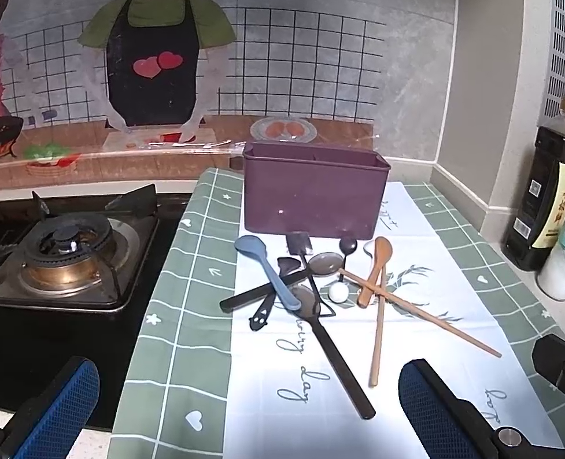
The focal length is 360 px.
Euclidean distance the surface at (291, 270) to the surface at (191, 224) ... 15.1 cm
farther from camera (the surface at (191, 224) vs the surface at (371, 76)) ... the surface at (371, 76)
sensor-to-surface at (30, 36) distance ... 46.1 cm
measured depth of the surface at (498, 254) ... 49.4 cm
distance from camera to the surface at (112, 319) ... 30.7 cm
